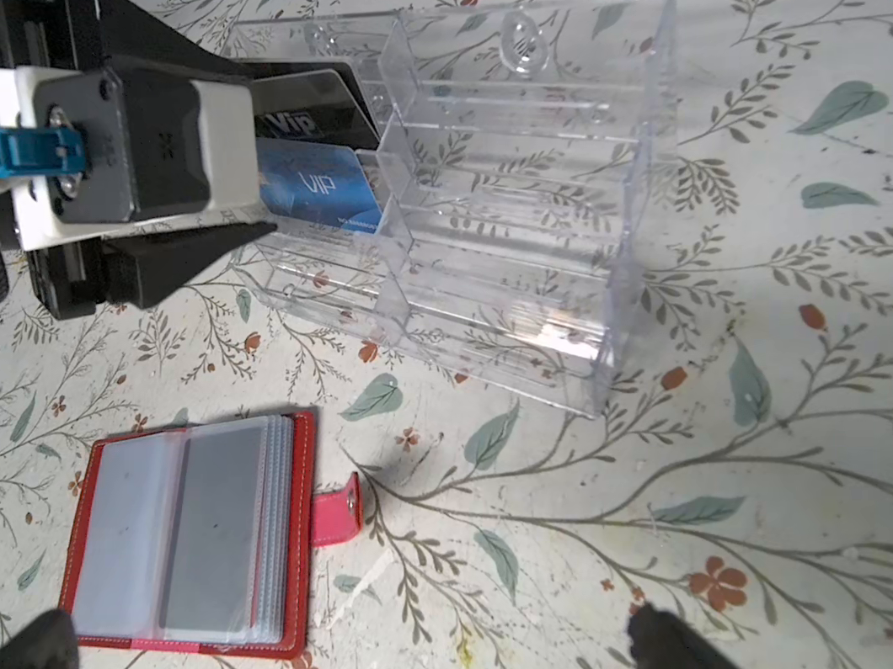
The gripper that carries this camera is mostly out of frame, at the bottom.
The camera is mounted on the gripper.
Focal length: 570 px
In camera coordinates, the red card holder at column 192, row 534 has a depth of 27.8 centimeters.
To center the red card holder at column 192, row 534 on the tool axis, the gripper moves 8.6 centimeters to the left and 12.3 centimeters down.
